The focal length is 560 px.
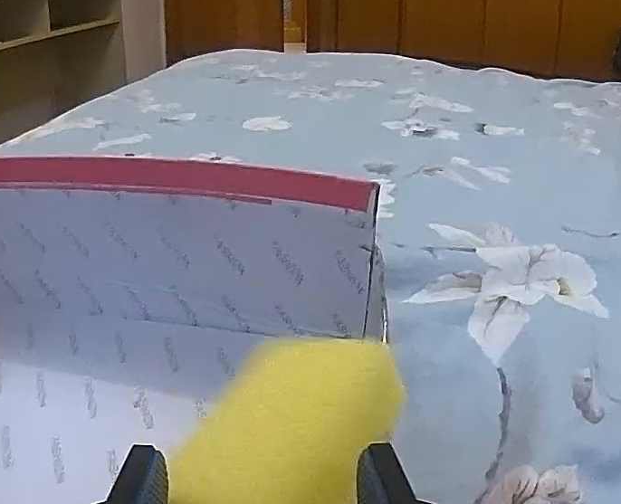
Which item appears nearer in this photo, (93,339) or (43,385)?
(43,385)

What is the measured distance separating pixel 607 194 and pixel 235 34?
2989 mm

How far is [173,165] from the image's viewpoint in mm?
222

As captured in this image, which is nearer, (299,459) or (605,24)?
(299,459)

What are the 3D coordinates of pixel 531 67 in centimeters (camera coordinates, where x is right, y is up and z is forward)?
(114.8, 97.3, 262.7)

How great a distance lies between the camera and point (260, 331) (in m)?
0.27

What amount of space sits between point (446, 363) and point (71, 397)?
0.17 m

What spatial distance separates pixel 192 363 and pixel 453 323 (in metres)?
0.13

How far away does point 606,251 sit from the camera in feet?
1.24

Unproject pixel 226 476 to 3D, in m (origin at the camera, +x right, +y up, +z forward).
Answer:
(-0.020, -0.054, 0.127)

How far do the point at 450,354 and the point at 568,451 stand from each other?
0.08 meters

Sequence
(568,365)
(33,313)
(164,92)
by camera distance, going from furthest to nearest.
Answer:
(164,92) > (33,313) > (568,365)

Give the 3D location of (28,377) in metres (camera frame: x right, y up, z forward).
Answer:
(-0.133, -0.057, 0.235)

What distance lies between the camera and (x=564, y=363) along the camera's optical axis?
22.7 centimetres

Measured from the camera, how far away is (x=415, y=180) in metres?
0.46

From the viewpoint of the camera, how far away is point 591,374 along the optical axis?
0.23m

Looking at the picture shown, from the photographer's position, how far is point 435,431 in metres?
0.22

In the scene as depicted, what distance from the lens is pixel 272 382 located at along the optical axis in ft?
0.50

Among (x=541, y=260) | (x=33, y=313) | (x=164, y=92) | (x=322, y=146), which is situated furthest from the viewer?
(x=164, y=92)

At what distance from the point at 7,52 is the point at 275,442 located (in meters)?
2.10

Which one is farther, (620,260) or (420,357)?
(620,260)

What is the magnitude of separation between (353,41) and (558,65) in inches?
43.44

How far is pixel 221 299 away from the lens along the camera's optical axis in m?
0.26
